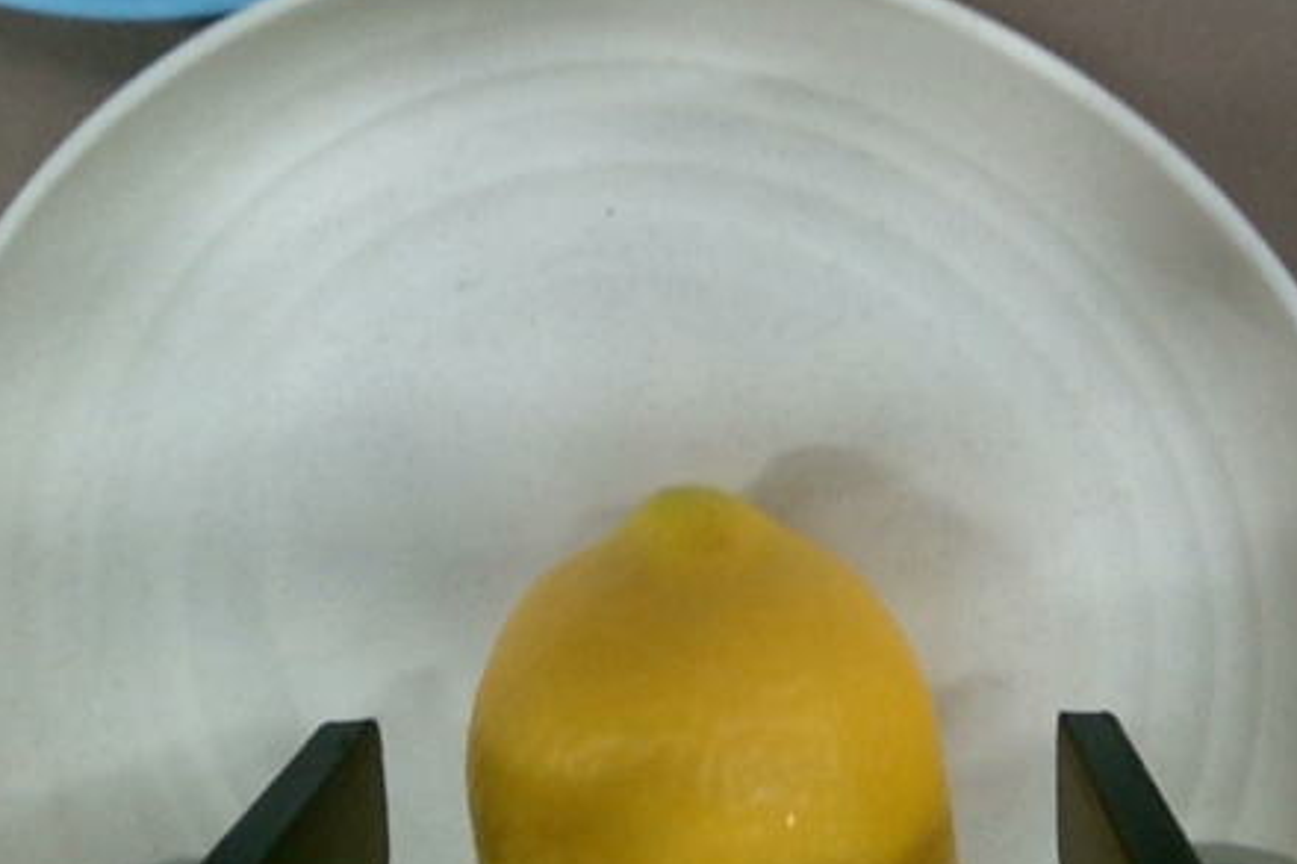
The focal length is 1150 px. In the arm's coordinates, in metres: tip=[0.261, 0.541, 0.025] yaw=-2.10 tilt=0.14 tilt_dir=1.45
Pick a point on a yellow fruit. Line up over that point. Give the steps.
Yellow fruit: at (708, 774)
Where the gripper would land: (722, 735)
Offset right in the image ≈ 0.005 m
Offset up in the image ≈ 0.016 m (measured in the arm's xy plane; from this camera angle, the point appears below the landing spot)
Image right, in the arm's axes = (cos(yaw), sin(yaw)) = (cos(-2.10), sin(-2.10)) = (-0.505, -0.863)
Image up, in the arm's axes = (-sin(yaw), cos(yaw)) = (0.863, -0.505)
Move = offset right * image right + offset up * image up = 0.005 * (-0.505, -0.863) + 0.016 * (0.863, -0.505) = (0.011, -0.012) m
Target = tip + move = (0.261, 0.541) + (0.011, -0.012) = (0.272, 0.529) m
Distance to move = sqrt(0.011^2 + (-0.012)^2) = 0.016 m
Already lined up (within 0.02 m)? 0.016 < 0.02, so yes
